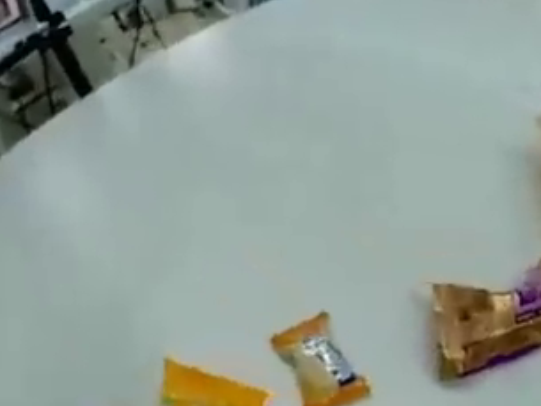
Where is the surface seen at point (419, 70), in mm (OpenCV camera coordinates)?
(145, -126, 322)

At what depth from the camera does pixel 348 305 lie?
0.17 m

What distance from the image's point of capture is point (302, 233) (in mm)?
202

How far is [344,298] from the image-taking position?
0.17m

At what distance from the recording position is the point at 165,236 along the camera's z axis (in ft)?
0.72

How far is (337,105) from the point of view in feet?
0.96

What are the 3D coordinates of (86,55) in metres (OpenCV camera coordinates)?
(-1.016, -0.884, 1.865)

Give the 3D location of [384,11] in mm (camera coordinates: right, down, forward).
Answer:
(172, -272, 472)

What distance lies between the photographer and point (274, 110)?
0.30 m

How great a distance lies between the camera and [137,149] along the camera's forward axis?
0.30m

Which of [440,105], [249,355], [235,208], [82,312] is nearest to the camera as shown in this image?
[249,355]

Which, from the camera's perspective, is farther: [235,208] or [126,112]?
[126,112]

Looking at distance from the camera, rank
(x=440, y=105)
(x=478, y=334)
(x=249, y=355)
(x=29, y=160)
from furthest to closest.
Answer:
(x=29, y=160) → (x=440, y=105) → (x=249, y=355) → (x=478, y=334)

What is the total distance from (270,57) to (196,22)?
375.3cm

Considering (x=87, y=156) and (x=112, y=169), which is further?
(x=87, y=156)

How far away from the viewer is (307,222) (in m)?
0.21

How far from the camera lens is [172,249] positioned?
0.690 ft

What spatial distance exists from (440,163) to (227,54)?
0.30 m

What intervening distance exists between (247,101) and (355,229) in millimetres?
177

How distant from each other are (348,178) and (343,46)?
0.737 feet

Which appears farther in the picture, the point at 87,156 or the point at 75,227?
the point at 87,156

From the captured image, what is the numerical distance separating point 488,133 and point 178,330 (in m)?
0.24

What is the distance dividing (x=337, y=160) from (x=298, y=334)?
4.97 inches
